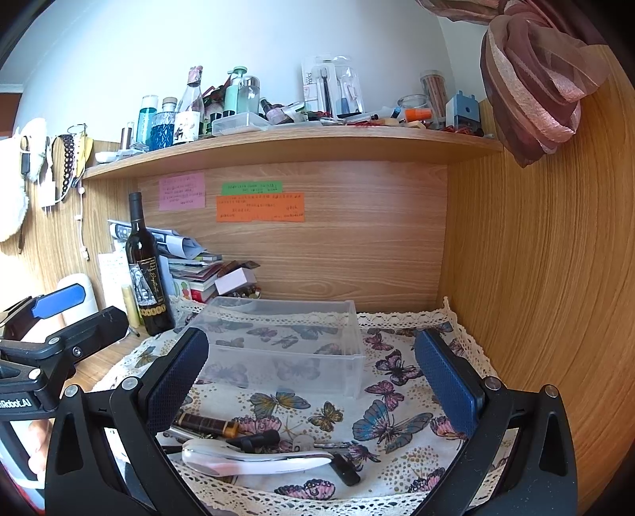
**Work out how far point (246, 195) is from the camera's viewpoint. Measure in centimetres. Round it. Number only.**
51

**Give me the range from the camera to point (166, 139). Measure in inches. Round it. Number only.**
13

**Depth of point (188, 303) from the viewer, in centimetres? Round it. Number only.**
47

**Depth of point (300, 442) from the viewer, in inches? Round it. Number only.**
9

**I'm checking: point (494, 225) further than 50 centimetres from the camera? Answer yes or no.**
no

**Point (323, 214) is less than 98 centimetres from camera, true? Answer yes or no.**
yes

